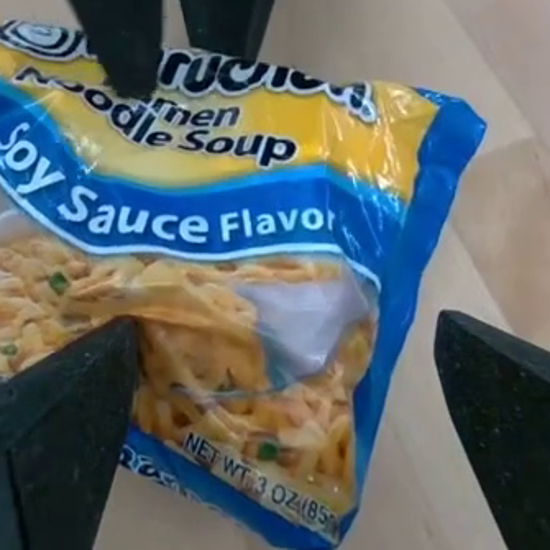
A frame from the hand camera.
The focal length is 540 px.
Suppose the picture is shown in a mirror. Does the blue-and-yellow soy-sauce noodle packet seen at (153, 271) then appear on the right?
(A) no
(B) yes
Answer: (B) yes
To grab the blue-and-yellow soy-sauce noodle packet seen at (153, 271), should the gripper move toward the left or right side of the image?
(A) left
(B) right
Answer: (A) left
